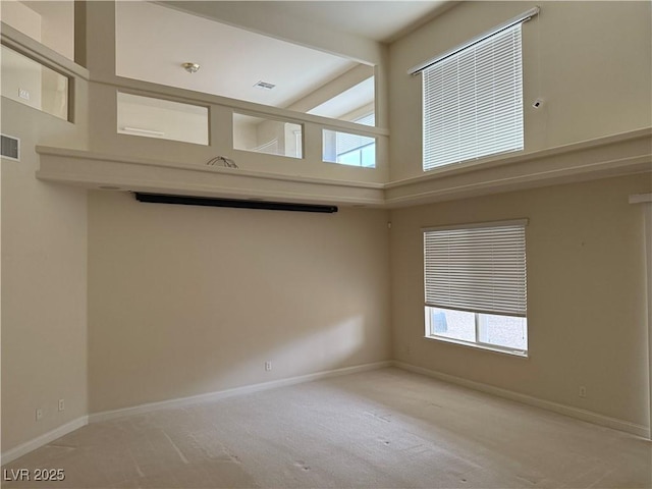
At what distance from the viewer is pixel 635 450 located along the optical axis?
3824 millimetres

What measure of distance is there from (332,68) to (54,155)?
4.84m

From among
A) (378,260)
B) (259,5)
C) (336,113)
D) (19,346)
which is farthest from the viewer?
(336,113)

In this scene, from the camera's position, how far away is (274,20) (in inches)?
225

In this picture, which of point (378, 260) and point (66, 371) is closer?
point (66, 371)

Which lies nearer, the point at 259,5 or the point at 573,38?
the point at 573,38

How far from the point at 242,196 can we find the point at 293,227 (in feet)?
3.71

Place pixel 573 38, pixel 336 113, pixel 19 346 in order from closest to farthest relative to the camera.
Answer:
pixel 19 346 → pixel 573 38 → pixel 336 113

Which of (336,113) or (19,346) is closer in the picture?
(19,346)

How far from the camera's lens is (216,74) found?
759cm

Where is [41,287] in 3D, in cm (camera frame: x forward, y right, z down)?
(407, -265, 40)

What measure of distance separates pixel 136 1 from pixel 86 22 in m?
1.09

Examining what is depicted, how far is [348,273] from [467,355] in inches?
80.1

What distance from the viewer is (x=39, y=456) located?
379 centimetres

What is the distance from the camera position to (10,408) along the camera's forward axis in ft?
12.2

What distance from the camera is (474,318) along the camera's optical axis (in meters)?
5.84

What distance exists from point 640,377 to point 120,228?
5540 millimetres

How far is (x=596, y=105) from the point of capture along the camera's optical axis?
436cm

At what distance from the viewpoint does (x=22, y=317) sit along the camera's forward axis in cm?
386

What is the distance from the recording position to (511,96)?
16.7 feet

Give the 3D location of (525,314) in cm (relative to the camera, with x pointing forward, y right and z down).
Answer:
(512, 233, 82)

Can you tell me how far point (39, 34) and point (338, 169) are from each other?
4.27m

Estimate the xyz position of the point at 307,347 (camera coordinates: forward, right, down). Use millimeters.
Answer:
(6195, -267, 1466)
